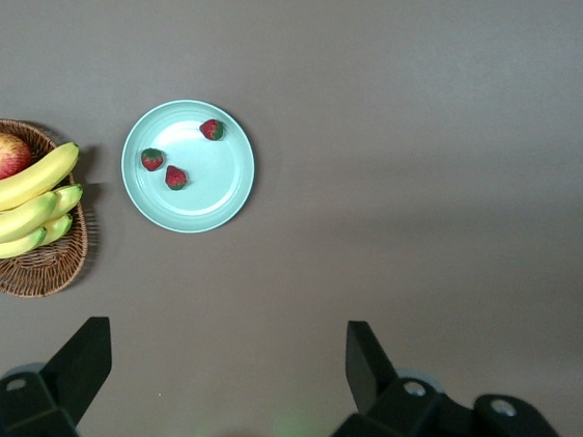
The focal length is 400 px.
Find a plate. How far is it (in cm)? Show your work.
Position in the image: (217, 167)
Opposite edges: (121, 166), (253, 166)
Size in pixels = 253 - 121 = 132 px
Actual size ≈ 19.8 cm
Depth = focal length × actual size / size in pixels = 400 × 19.8 / 132 = 60.0 cm
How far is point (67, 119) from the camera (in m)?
0.615
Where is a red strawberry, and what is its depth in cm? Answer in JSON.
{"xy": [211, 128], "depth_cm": 57.7}
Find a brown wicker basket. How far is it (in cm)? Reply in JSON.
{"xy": [42, 271], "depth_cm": 64.8}
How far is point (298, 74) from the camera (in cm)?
59.6
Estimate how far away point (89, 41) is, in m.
0.594
